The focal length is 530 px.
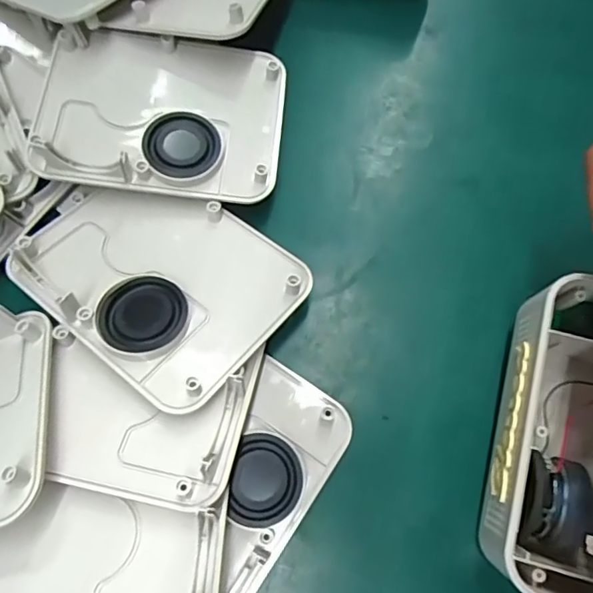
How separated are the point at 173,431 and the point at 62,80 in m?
0.201

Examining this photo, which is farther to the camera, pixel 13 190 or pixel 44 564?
pixel 13 190

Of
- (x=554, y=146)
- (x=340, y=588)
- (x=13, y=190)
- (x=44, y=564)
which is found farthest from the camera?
(x=554, y=146)

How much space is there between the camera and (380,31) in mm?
345

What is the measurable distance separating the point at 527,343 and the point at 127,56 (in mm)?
256

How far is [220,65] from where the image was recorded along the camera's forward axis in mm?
301

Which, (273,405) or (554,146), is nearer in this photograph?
(273,405)

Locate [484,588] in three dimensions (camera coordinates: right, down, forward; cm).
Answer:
(8.1, 12.6, 22.8)

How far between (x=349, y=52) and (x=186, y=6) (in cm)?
10.2

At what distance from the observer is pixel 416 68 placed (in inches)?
13.02

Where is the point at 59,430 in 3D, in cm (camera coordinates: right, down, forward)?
(-10.2, 5.8, 22.7)

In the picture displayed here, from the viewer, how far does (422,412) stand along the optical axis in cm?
25.6

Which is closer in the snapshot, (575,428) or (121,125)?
(575,428)

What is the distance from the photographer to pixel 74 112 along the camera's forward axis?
11.01 inches

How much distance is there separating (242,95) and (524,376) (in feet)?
0.680

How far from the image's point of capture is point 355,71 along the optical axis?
1.073ft

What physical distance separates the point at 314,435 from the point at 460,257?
0.395ft

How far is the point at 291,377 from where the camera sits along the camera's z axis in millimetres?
261

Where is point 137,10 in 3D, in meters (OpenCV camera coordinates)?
(-0.085, -0.153, 0.283)

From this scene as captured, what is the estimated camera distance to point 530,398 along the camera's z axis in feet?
0.711

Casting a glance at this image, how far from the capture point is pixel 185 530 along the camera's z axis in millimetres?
218

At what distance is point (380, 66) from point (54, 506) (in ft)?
0.985

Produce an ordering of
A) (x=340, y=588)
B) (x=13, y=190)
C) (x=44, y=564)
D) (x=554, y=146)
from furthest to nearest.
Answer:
(x=554, y=146) → (x=13, y=190) → (x=340, y=588) → (x=44, y=564)
